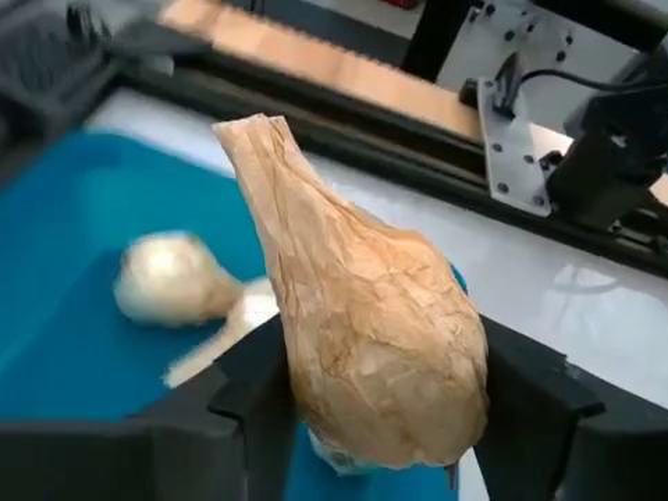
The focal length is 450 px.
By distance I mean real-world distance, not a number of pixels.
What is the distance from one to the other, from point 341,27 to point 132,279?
2.249m

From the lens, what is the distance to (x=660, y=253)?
352mm

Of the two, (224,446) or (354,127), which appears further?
(354,127)

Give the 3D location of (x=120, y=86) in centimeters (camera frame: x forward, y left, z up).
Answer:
(31.6, 15.0, 11.5)

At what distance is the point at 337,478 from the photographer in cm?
19.6

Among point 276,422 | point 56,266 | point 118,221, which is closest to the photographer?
point 276,422

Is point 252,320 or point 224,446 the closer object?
point 224,446

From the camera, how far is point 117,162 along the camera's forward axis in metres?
0.209

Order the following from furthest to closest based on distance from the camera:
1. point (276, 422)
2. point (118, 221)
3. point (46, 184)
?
point (118, 221), point (46, 184), point (276, 422)

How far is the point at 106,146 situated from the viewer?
0.203 metres

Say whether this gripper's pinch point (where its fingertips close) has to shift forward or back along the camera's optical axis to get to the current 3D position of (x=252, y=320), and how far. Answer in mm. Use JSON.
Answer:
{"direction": "forward", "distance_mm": 82}

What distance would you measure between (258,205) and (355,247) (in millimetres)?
21

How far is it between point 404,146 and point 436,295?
288 millimetres

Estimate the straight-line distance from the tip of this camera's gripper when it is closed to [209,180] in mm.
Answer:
132

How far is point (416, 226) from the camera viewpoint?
0.318 metres

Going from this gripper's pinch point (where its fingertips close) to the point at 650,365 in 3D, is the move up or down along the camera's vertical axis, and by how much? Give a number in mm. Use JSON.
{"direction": "down", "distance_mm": 55}

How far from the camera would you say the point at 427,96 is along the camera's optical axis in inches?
16.68

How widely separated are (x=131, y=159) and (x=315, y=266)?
0.160m

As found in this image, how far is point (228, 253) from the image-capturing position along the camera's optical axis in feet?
0.766

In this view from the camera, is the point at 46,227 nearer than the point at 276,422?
No

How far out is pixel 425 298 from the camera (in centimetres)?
8.2

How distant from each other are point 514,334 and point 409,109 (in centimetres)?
34.6

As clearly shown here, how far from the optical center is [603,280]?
334mm

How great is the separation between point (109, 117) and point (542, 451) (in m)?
0.320

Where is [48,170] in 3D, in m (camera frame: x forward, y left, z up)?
(0.186, 0.118, 0.033)

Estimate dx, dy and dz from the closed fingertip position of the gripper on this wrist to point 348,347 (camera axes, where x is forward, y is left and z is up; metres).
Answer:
(-0.031, 0.008, 0.003)

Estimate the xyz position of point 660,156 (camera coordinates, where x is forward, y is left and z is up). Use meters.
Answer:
(0.292, -0.214, 0.062)
